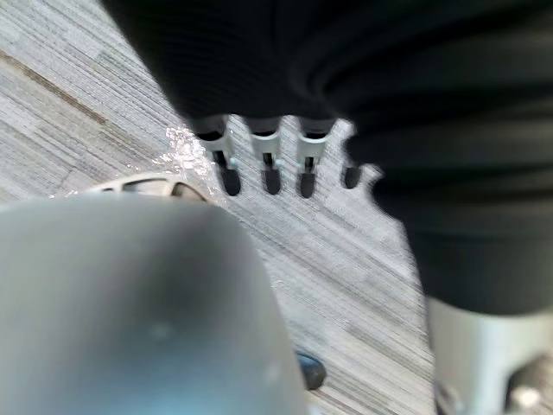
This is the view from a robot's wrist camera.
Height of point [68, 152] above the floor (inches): 0
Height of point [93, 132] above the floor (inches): 0
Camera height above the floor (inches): 20
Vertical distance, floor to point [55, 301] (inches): 16
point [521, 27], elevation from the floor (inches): 19
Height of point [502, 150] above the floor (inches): 18
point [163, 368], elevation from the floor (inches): 17
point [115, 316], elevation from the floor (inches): 16
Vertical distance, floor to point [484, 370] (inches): 18
